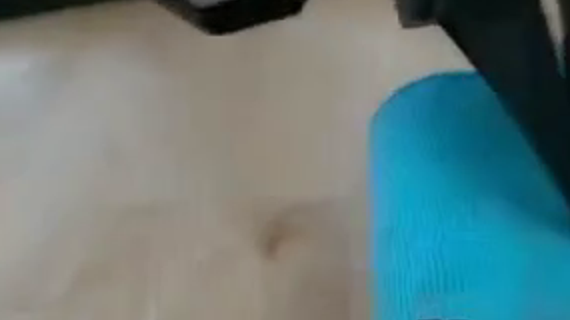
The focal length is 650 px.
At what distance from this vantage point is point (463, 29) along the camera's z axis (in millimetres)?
146

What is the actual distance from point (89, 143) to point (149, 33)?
0.11 metres

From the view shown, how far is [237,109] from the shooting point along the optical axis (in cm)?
29.8

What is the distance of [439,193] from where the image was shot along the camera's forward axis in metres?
0.18

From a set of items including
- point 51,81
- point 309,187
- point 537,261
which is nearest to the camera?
point 537,261

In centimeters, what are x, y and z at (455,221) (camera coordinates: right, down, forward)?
(4.6, 1.6, 17.2)

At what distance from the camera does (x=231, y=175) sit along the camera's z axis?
0.26m

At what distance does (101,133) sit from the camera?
0.31m

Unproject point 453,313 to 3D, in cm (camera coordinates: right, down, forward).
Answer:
(4.2, 3.8, 15.4)

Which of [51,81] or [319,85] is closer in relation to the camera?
[319,85]

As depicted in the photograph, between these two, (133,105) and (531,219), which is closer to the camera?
(531,219)

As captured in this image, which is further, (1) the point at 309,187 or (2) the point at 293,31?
(2) the point at 293,31

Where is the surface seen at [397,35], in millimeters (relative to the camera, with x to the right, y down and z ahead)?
(55, -60, 318)

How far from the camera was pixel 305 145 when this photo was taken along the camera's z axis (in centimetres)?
26.1

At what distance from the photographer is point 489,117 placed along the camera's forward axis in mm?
192

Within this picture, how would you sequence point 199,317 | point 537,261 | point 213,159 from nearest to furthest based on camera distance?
point 537,261, point 199,317, point 213,159

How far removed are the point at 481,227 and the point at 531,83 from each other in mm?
43

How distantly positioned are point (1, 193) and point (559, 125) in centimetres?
23.3

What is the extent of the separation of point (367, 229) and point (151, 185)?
97 millimetres

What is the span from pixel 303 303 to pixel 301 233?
0.03 m

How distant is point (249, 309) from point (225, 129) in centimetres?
10.7

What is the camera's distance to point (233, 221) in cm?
23.4

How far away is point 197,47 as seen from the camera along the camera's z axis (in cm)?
36.3
